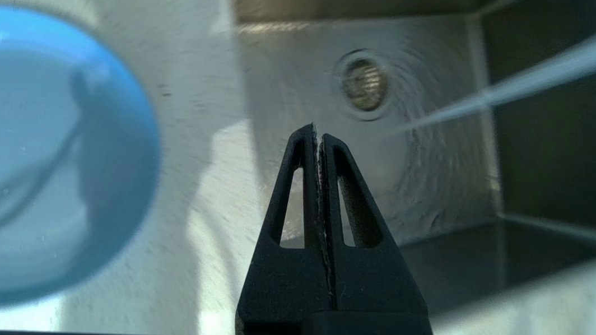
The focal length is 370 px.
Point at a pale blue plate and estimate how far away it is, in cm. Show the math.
Location: (26, 156)
Endpoints: (39, 14), (39, 298)
Apparent span = 298 − 14 = 284 px
True span ≈ 19.9 cm
Distance from the camera = focal length × true span ÷ apparent span = 370 × 19.9 ÷ 284 = 25.9 cm
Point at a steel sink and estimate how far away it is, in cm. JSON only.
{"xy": [480, 173], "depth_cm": 66.7}
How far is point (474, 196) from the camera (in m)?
0.66
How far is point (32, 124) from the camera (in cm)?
25.1
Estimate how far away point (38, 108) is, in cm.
25.2
